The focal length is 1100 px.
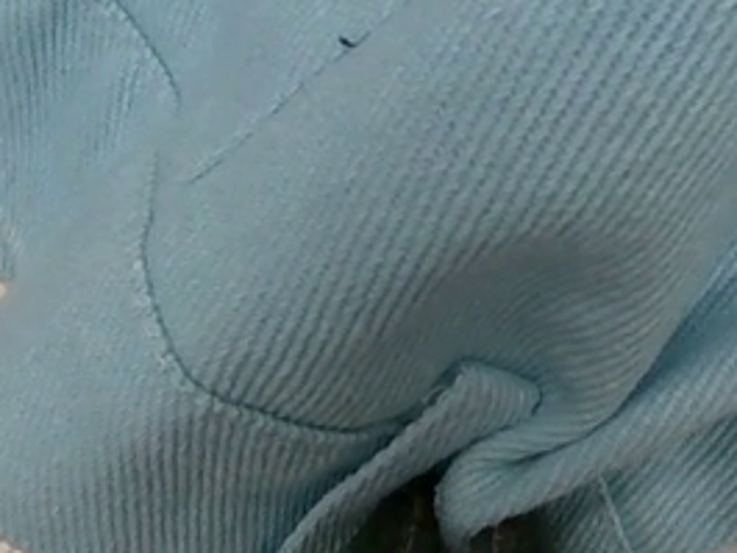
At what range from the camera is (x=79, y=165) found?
0.147 m

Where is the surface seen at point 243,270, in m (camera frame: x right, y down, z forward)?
(-0.012, 0.000, 0.108)

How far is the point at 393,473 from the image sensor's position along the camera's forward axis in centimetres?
12.6

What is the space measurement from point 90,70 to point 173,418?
53mm

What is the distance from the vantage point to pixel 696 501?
5.21 inches

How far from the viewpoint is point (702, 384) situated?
11.6 cm

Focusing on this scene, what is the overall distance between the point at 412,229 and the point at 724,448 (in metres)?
0.055

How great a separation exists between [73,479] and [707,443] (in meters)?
0.074

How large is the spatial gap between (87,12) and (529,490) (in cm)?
8.1

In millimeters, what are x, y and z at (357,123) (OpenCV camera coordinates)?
(-1, -13, 100)

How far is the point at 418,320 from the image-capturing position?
107 mm

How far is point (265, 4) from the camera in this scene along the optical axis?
12.6 cm

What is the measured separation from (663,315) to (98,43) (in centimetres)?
8.0

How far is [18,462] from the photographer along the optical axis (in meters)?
0.127

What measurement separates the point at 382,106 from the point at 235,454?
0.042 meters

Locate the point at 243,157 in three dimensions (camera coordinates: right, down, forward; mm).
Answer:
(-12, -12, 112)

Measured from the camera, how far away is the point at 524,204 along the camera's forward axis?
9.7cm

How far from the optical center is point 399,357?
0.111 meters
